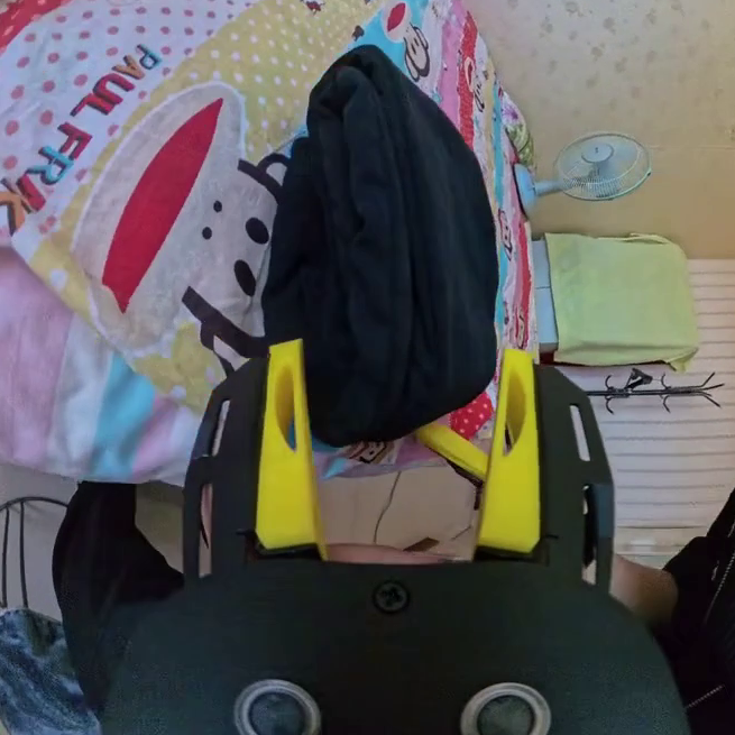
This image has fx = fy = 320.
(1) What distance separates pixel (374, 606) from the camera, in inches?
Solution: Roughly 1.8in
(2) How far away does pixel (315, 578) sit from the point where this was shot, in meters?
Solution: Roughly 0.051m
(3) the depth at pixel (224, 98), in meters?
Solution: Roughly 0.180m
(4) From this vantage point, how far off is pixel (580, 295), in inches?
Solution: Roughly 78.5in
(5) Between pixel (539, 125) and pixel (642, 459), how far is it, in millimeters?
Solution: Roughly 2569mm
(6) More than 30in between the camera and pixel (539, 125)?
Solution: Yes
